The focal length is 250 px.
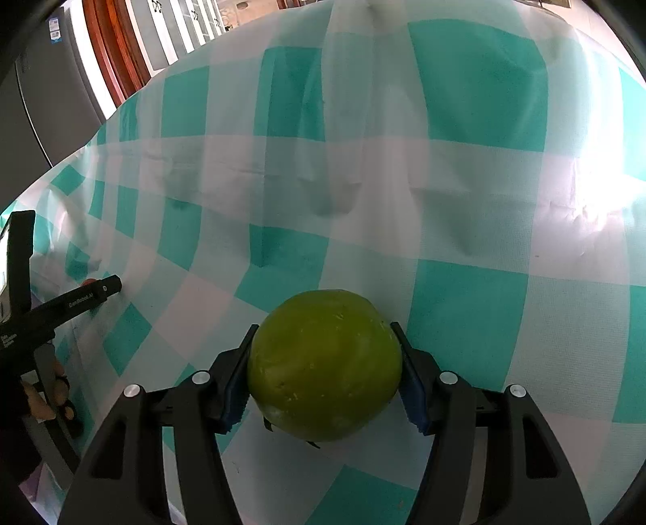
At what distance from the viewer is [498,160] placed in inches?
2.93

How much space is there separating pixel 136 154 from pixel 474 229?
0.955 ft

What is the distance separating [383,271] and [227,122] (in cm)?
13.1

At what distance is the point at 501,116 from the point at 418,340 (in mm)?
101

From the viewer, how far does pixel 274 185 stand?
0.139 meters

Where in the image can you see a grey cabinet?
[52,101]

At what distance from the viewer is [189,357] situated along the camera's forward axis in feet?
0.460

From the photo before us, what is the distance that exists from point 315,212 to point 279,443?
12.7cm

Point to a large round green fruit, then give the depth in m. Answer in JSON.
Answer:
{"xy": [323, 371], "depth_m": 0.071}

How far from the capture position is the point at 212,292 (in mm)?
167

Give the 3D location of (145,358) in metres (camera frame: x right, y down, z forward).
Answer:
(-0.137, 0.069, 0.144)

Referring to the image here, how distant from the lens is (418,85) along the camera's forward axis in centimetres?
7.7

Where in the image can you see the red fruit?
(87,281)

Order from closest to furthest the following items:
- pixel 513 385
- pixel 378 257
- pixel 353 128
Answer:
1. pixel 513 385
2. pixel 353 128
3. pixel 378 257

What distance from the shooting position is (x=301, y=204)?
140mm

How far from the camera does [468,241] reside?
0.322ft

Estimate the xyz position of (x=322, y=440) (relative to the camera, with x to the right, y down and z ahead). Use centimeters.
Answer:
(-0.1, 6.1, 7.3)

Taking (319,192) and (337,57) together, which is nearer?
(337,57)

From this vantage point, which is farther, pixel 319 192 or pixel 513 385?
pixel 319 192

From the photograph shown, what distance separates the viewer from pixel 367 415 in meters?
0.072

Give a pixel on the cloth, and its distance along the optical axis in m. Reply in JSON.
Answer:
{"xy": [464, 201], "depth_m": 0.092}
